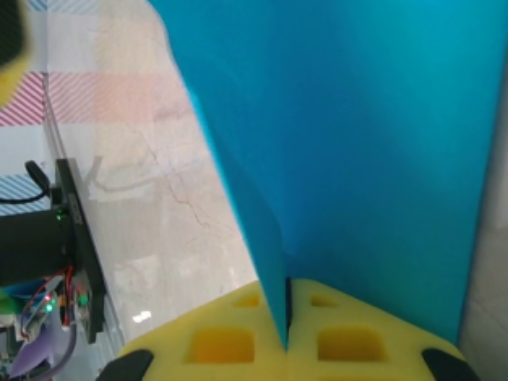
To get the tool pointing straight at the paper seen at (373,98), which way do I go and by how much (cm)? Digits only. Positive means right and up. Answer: 1.5, 4.6
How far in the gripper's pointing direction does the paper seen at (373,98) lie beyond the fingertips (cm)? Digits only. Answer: 0.5
